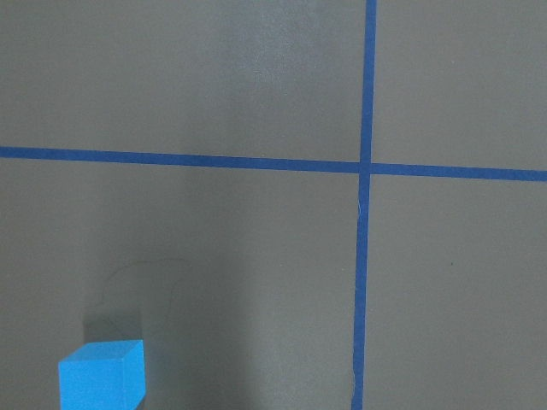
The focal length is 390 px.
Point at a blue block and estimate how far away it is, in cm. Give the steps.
Position in the image: (101, 377)
Edge pixels: (59, 378), (144, 374)
Apparent span = sqrt((144 - 59)**2 + (378 - 374)**2) = 85 px
Physical span ~ 6.8 cm
Depth = focal length * physical span / apparent span = 390 * 6.8 / 85 = 31.2 cm
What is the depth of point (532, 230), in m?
0.364
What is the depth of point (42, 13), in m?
0.365
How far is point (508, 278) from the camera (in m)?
0.362
